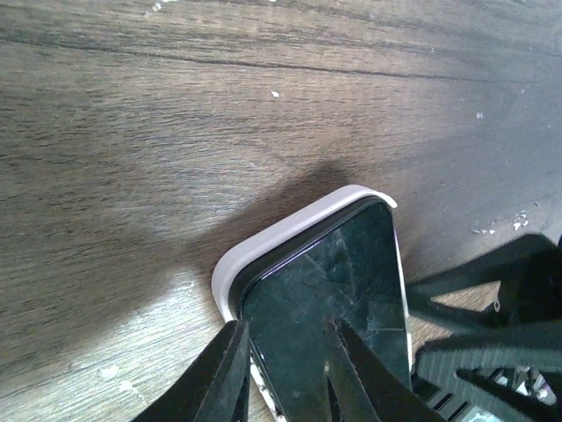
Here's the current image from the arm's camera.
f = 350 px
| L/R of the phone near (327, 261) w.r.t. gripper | Right |
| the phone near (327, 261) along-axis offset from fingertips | 0.03 m |
